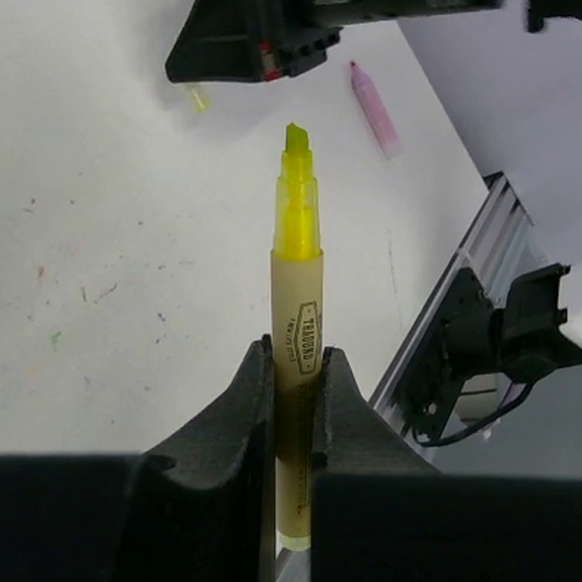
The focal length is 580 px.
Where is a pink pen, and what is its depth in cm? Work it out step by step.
Position in the image: (363, 86)
Endpoints: (350, 62), (397, 155)
Size in the image = √((397 − 350)² + (155 − 62)²) = 104 px
True size ≈ 10.4 cm
Distance from the camera = focal length × true size ÷ size in the image = 580 × 10.4 ÷ 104 = 58.0 cm
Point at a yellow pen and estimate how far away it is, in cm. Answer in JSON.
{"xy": [296, 245], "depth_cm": 11.2}
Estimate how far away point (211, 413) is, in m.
0.100
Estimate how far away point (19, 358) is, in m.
0.313
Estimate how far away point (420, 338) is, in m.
0.565
